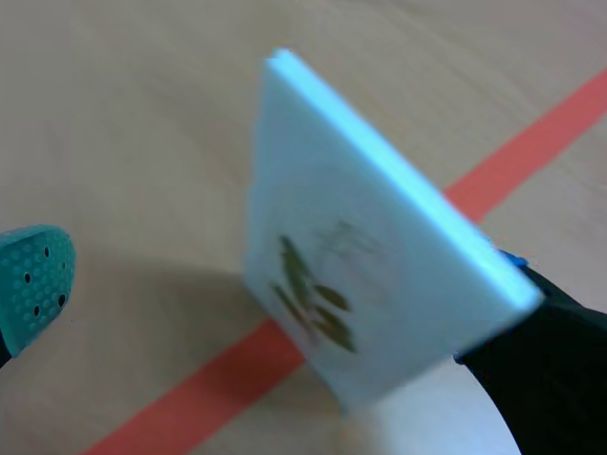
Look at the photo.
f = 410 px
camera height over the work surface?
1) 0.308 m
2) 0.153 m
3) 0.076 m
2)
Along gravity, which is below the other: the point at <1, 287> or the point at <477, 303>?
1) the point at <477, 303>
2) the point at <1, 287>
2)
